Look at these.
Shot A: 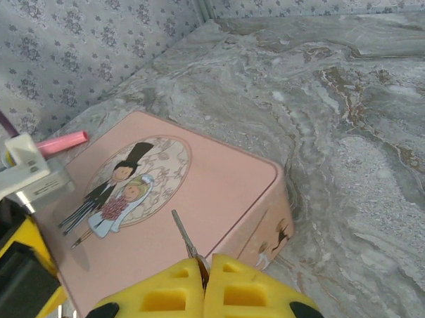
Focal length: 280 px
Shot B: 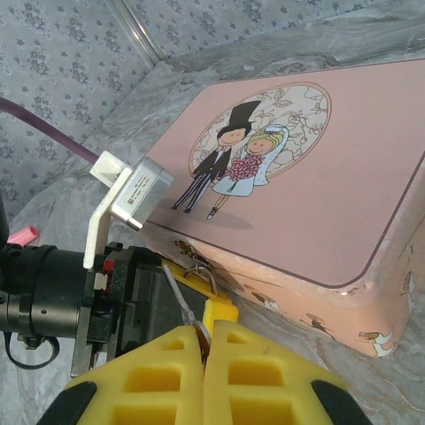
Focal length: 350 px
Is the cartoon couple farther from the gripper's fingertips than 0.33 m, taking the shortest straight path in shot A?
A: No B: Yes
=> A
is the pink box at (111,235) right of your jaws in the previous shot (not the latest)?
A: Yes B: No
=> B
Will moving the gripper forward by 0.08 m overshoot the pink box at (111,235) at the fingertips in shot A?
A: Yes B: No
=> B
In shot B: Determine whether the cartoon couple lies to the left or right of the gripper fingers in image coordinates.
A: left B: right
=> B
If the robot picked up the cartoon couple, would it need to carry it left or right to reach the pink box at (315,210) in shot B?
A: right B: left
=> A
